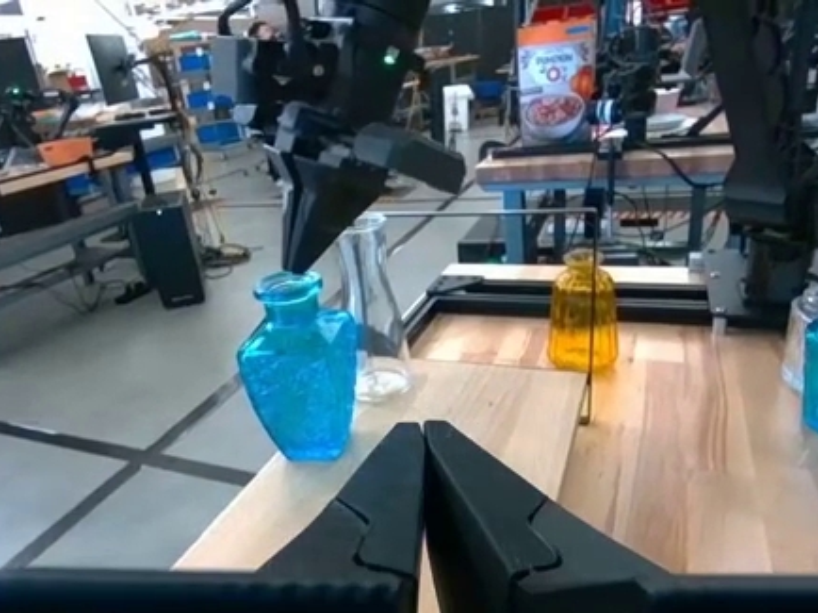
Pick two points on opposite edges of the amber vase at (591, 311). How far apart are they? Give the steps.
True span: about 5.8 cm
Endpoints: (551, 311), (615, 311)
Apparent span = 615 - 551 = 64 px
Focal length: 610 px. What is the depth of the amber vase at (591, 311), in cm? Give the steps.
Depth = focal length * true span / apparent span = 610 * 5.8 / 64 = 55.3 cm
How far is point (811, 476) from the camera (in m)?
0.421
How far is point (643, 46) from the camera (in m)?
1.556
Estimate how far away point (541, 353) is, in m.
0.632
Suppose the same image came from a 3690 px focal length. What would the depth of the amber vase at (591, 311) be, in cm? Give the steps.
Depth = focal length * true span / apparent span = 3690 * 5.8 / 64 = 334.4 cm
